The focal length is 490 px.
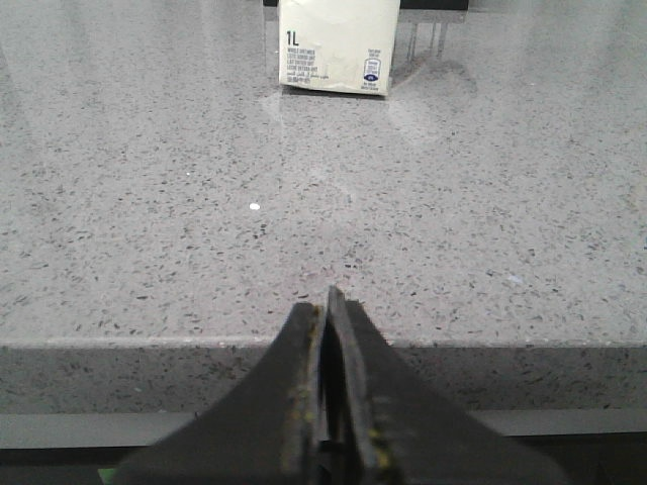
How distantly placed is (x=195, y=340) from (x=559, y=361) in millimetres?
123

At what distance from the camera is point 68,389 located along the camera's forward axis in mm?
168

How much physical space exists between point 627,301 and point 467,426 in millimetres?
151

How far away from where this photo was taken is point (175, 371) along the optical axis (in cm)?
16.7

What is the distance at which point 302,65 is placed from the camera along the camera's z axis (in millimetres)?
325

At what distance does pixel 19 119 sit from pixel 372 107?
21.3 cm

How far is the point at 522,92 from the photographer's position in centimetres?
35.7

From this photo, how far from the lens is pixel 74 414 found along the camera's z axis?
0.572ft

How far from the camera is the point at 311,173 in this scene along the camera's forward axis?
0.254 meters

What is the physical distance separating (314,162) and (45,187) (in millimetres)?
130

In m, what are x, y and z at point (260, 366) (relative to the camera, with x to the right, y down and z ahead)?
(-0.011, 0.025, 0.086)

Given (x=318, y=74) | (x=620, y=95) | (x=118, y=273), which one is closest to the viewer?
(x=118, y=273)

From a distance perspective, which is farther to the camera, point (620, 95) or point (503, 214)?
point (620, 95)

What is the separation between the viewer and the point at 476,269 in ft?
0.648

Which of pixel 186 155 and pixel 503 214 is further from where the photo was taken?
pixel 186 155

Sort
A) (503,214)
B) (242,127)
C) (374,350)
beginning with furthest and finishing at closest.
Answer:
(242,127)
(503,214)
(374,350)

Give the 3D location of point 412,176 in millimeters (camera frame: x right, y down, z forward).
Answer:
(46, -23, 256)

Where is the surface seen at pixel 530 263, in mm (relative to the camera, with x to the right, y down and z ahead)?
(83, 17, 201)

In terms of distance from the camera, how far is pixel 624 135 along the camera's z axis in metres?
0.302

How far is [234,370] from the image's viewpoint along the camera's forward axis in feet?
0.549

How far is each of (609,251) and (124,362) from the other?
0.194 metres

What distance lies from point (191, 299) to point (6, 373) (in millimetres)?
62
